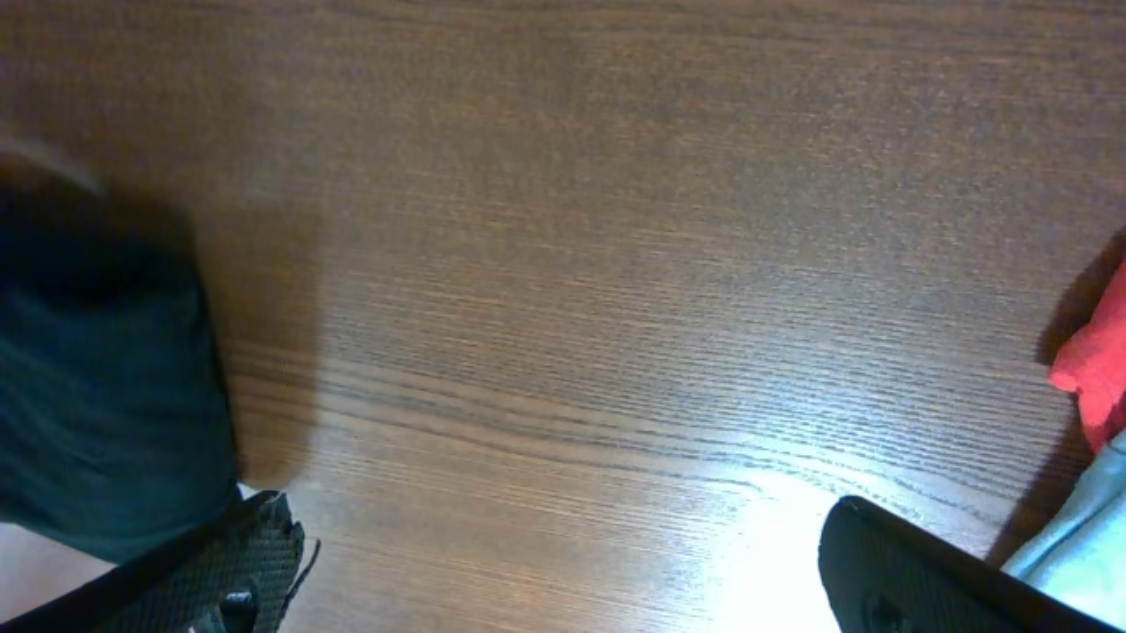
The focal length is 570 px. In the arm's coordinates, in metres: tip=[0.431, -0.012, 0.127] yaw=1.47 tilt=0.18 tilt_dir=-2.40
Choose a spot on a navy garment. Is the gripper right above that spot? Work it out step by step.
Navy garment: pixel (115, 415)
Spot straight below the gripper: (607, 300)
Error right in the image ≈ -0.195 m
Error up in the image ≈ -0.048 m
Image right, in the arm's axes = (cos(yaw), sin(yaw)) = (cos(1.47), sin(1.47)) = (0.101, 0.995)
Image up, in the arm's axes = (-sin(yaw), cos(yaw)) = (-0.995, 0.101)
Move = error right * image right + error up * image up = -0.195 * (0.101, 0.995) + (-0.048) * (-0.995, 0.101) = (0.028, -0.199) m
Goal = tip + move = (0.431, -0.012) + (0.028, -0.199) = (0.459, -0.211) m
Length of the move = sqrt(0.028^2 + (-0.199)^2) = 0.201 m
Lined up (within 0.02 m)? 0.201 >= 0.02, so no
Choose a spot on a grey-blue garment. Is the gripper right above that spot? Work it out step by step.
Grey-blue garment: pixel (1068, 561)
Spot straight below the gripper: (607, 300)
Error right in the image ≈ 0.176 m
Error up in the image ≈ -0.088 m
Image right, in the arm's axes = (cos(yaw), sin(yaw)) = (cos(1.47), sin(1.47)) = (0.101, 0.995)
Image up, in the arm's axes = (-sin(yaw), cos(yaw)) = (-0.995, 0.101)
Move = error right * image right + error up * image up = 0.176 * (0.101, 0.995) + (-0.088) * (-0.995, 0.101) = (0.105, 0.166) m
Goal = tip + move = (0.431, -0.012) + (0.105, 0.166) = (0.536, 0.154) m
Length of the move = sqrt(0.105^2 + 0.166^2) = 0.196 m
Lined up (within 0.02 m)? 0.196 >= 0.02, so no
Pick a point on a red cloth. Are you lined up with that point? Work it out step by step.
Red cloth: pixel (1088, 370)
Spot straight below the gripper: (607, 300)
Error right in the image ≈ 0.164 m
Error up in the image ≈ -0.013 m
Image right, in the arm's axes = (cos(yaw), sin(yaw)) = (cos(1.47), sin(1.47)) = (0.101, 0.995)
Image up, in the arm's axes = (-sin(yaw), cos(yaw)) = (-0.995, 0.101)
Move = error right * image right + error up * image up = 0.164 * (0.101, 0.995) + (-0.013) * (-0.995, 0.101) = (0.029, 0.162) m
Goal = tip + move = (0.431, -0.012) + (0.029, 0.162) = (0.460, 0.150) m
Length of the move = sqrt(0.029^2 + 0.162^2) = 0.165 m
Lined up (within 0.02 m)? 0.165 >= 0.02, so no
